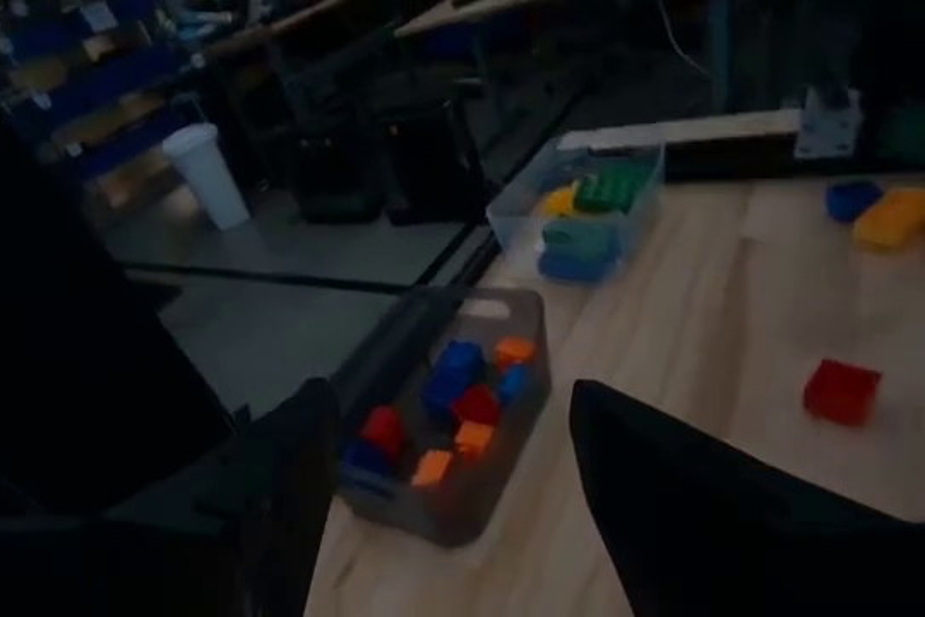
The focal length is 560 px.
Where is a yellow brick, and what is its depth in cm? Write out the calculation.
Position in the image: (901, 213)
Opposite edges: (881, 199), (914, 234)
Apparent size = √((914 - 881)² + (234 - 199)²) = 48 px
Actual size ≈ 3.8 cm
Depth = focal length · actual size / apparent size = 560 · 3.8 / 48 = 44.3 cm
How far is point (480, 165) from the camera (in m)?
2.607
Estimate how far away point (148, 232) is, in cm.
398.0
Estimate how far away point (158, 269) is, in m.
3.366
